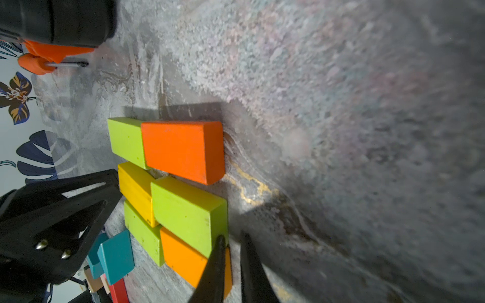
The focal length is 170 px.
Distance from the fingertips to the orange block located at (184, 146): six centimetres.
Distance from the fingertips to the green block located at (189, 210): three centimetres.
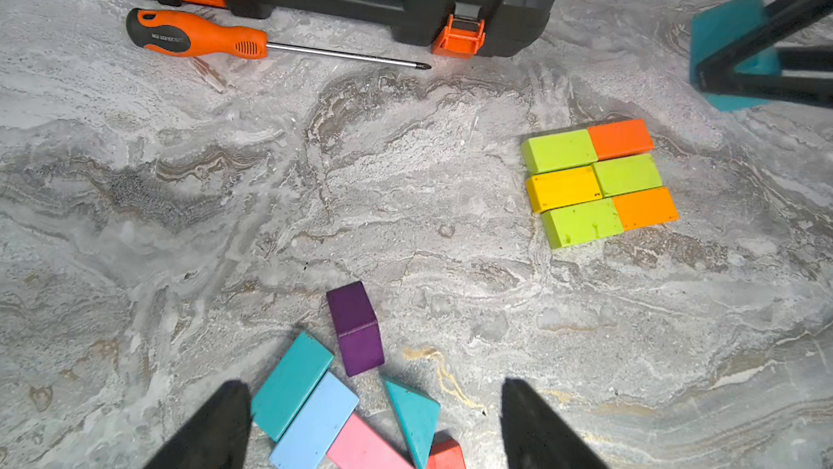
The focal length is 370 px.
Distance from the fingertips to the orange-handled screwdriver located at (167, 31): thirty-two centimetres.
Distance from the fingertips to the lime green brick located at (625, 175): thirty-two centimetres.
